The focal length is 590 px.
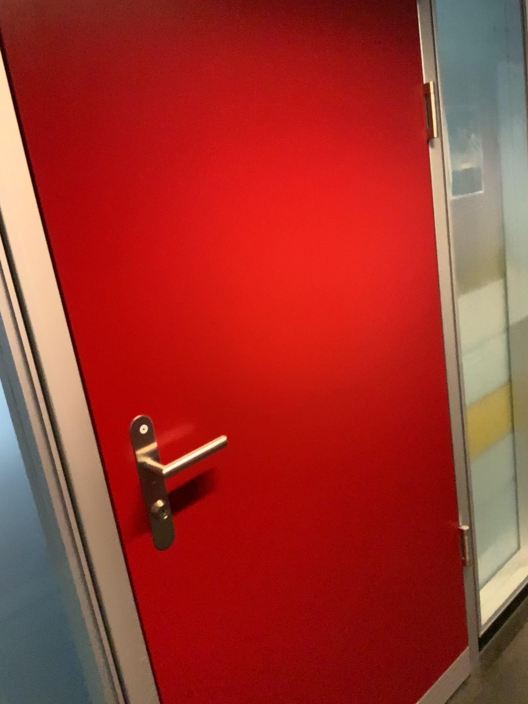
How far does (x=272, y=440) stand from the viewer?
113cm

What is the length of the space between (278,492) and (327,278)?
44 centimetres

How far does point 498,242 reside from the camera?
186cm

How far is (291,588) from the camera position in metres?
1.20

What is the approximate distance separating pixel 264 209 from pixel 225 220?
91mm

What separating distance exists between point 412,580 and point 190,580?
2.37 feet

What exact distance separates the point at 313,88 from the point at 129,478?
79 cm

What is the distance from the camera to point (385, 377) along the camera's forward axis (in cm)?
135

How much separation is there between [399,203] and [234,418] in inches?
25.2

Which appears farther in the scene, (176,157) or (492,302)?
(492,302)

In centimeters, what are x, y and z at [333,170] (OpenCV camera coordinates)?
(14, -35, 118)

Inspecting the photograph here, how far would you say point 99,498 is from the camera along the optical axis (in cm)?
89

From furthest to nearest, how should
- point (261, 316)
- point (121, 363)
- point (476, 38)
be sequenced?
1. point (476, 38)
2. point (261, 316)
3. point (121, 363)

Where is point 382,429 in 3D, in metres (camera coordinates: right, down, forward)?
(0.28, 0.20, 1.36)

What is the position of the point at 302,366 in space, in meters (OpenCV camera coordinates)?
(0.08, 0.04, 1.17)

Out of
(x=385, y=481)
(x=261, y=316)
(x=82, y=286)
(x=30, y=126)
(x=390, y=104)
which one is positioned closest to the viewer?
(x=30, y=126)

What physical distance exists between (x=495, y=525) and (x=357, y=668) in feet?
2.74

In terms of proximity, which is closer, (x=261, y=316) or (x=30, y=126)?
(x=30, y=126)

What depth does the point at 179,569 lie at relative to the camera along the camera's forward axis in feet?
3.32

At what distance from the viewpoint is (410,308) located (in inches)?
55.3

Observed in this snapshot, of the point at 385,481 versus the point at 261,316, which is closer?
the point at 261,316

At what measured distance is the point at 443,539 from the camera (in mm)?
1593

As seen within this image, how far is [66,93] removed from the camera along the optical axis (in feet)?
2.66
